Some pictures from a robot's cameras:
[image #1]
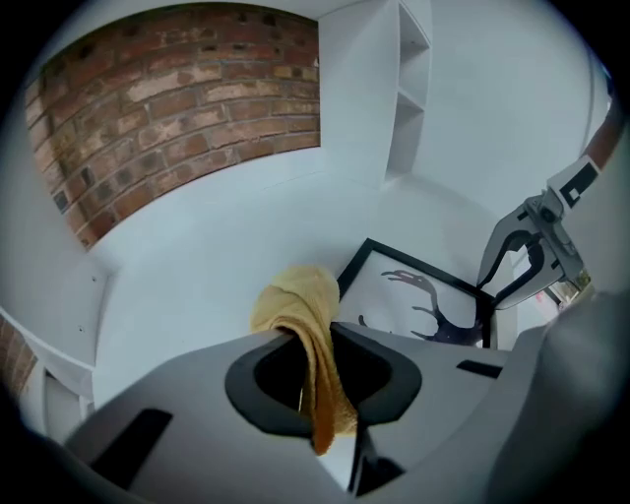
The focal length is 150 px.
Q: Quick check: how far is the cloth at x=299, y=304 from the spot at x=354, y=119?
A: 43.7 cm
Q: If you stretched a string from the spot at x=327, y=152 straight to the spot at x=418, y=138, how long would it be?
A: 33.8 cm
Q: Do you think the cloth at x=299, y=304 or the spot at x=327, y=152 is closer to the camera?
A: The cloth at x=299, y=304
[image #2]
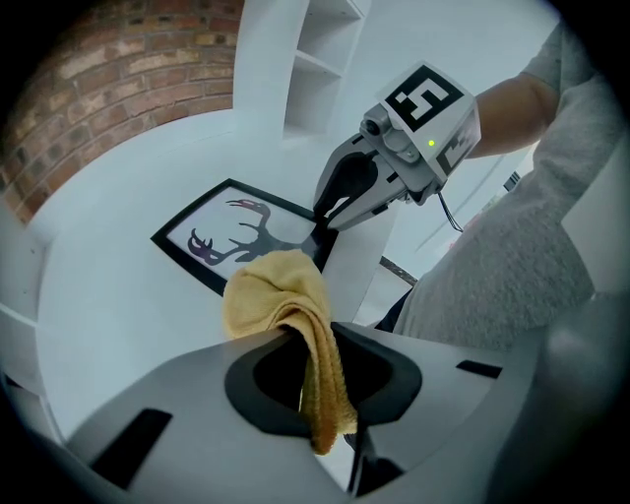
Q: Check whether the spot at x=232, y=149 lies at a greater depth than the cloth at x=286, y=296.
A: Yes
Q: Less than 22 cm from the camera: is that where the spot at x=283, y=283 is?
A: Yes
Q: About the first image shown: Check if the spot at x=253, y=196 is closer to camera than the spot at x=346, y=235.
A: No
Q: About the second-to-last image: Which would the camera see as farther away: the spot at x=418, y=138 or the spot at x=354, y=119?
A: The spot at x=418, y=138
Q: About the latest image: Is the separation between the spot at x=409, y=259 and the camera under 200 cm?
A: Yes
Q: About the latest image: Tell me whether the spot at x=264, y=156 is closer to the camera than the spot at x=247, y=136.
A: Yes
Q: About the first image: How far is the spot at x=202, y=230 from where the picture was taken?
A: 24.9 cm
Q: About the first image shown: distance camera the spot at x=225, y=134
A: 29.1 cm
